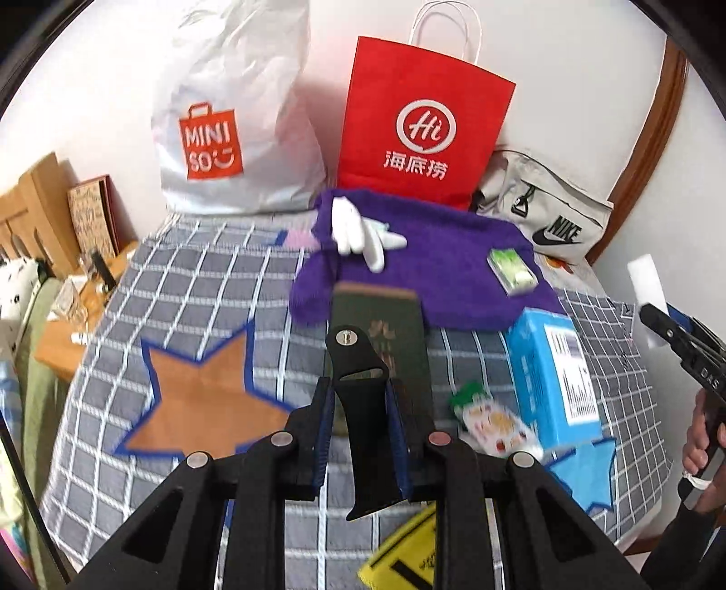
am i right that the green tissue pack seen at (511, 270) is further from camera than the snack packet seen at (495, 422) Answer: yes
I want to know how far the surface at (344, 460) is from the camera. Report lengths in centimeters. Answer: 20.8 cm
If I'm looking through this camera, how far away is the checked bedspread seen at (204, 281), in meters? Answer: 0.289 m
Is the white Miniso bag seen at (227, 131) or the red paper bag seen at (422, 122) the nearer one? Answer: the white Miniso bag
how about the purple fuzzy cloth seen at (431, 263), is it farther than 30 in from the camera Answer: no
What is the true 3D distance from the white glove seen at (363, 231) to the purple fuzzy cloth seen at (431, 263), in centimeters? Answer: 10.6 cm
